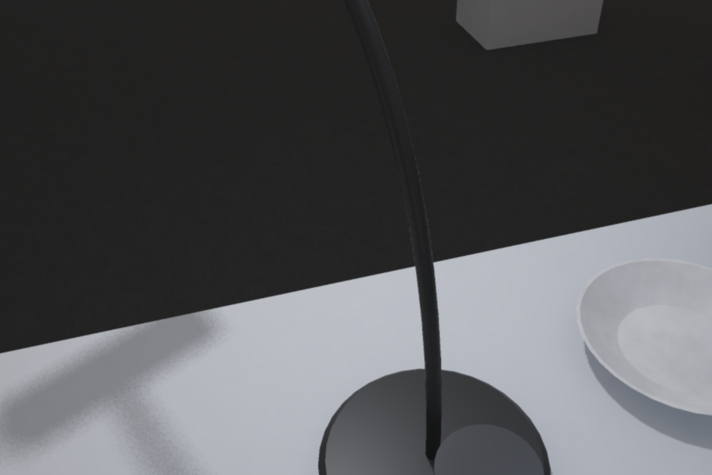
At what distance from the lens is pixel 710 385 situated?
0.480m

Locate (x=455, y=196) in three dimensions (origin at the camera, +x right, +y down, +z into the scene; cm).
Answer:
(27.1, -11.2, 180.5)

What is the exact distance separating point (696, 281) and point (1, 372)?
559mm

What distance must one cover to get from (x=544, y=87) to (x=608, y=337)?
191.6 cm

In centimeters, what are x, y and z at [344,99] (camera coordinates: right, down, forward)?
(-3.9, -47.1, 226.6)

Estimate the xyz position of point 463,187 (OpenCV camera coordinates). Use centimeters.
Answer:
(29.8, -13.8, 183.6)

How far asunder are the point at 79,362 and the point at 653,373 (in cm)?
43.8

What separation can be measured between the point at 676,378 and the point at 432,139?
63.11 inches

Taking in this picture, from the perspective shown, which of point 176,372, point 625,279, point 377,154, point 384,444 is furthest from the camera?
point 377,154

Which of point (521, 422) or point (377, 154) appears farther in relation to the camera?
point (377, 154)

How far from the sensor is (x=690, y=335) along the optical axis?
51.7 cm

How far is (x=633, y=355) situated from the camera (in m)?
0.503

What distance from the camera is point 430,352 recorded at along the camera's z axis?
14.42 inches

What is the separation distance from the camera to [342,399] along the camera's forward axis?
0.487m

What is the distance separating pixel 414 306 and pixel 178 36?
248.5 cm

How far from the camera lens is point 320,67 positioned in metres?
2.468

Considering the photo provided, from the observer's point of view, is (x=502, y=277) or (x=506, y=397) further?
(x=502, y=277)

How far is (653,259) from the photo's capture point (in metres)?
0.556

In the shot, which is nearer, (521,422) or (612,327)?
(521,422)

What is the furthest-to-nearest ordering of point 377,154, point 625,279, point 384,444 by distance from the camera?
1. point 377,154
2. point 625,279
3. point 384,444

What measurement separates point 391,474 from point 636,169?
66.11 inches

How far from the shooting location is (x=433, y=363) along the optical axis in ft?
1.217

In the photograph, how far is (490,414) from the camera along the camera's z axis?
1.479ft
